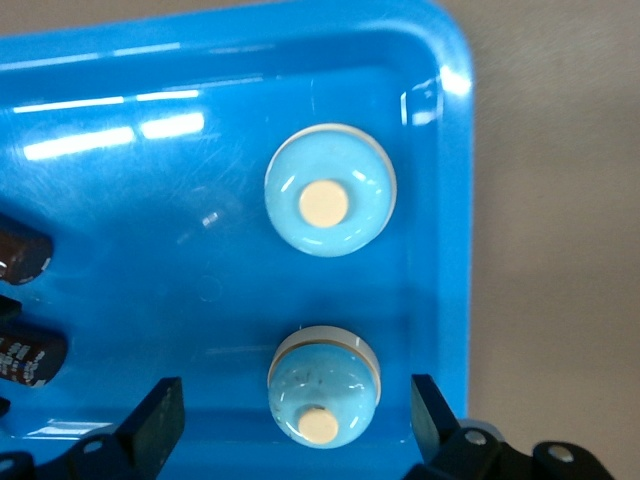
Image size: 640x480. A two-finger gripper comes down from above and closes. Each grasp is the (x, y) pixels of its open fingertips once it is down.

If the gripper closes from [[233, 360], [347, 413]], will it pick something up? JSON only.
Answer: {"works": false, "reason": "finger_hits_object"}

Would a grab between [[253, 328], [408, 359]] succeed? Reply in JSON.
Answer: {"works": false, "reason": "slips"}

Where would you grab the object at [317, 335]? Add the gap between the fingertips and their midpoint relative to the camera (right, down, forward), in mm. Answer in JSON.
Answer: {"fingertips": [[250, 364], [401, 390]], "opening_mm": 86, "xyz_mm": [1, 76, 216]}

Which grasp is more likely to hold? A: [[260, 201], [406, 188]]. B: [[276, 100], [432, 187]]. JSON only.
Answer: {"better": "A", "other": "slips"}

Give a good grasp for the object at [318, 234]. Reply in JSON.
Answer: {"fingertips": [[254, 146], [405, 230]]}

